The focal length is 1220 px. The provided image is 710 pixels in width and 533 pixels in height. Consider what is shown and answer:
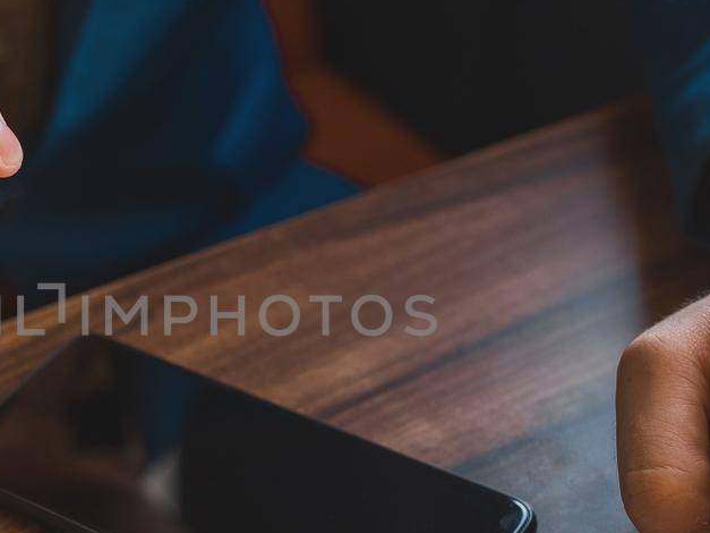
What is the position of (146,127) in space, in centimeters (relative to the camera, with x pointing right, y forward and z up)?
(-15, 86, 10)

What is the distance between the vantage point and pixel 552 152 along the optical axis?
26.4 inches

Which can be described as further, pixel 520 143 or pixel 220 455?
pixel 520 143

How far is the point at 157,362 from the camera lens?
53cm

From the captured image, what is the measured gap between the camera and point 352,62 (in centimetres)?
160

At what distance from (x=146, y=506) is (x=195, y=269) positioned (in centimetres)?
16

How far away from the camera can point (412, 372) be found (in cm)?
54

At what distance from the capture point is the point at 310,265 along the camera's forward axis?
0.59m

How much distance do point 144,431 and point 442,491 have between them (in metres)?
0.12

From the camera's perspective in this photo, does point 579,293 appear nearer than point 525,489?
No

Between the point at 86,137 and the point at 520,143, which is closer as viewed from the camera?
the point at 520,143

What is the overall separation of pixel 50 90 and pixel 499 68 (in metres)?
0.68

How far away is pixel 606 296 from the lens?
0.58m

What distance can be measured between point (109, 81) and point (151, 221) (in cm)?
13

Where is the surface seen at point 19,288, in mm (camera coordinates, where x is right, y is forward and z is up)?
(-227, 804, -15)

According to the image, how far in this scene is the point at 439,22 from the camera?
4.71ft

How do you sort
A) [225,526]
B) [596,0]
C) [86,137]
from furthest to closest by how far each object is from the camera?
[596,0] → [86,137] → [225,526]

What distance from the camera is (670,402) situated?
467 millimetres

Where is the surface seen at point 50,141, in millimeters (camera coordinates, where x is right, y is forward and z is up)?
(-192, 752, 79)

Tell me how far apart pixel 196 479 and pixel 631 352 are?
0.17 m

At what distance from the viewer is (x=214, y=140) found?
0.88 m

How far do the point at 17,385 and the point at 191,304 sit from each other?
0.31ft

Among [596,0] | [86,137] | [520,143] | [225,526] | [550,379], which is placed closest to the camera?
[225,526]
